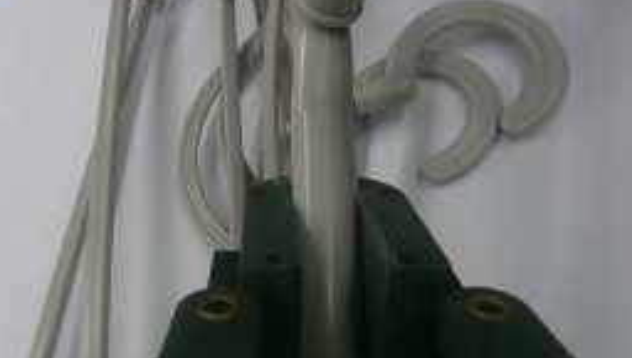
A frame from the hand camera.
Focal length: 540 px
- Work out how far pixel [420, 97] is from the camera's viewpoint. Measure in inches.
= 9.1
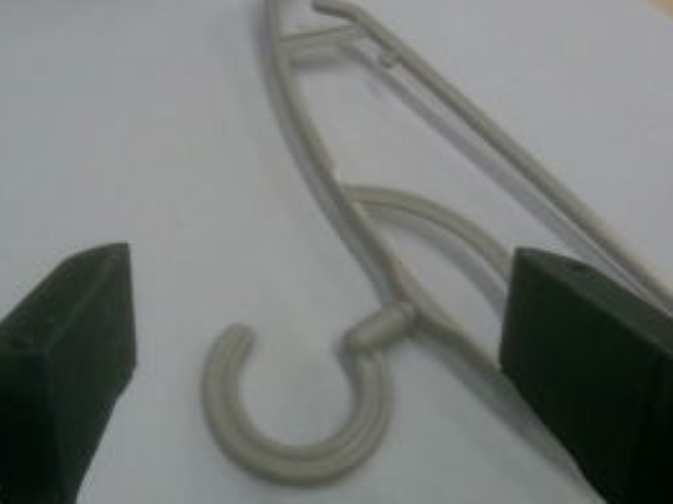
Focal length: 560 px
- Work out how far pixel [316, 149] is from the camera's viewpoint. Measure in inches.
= 10.3
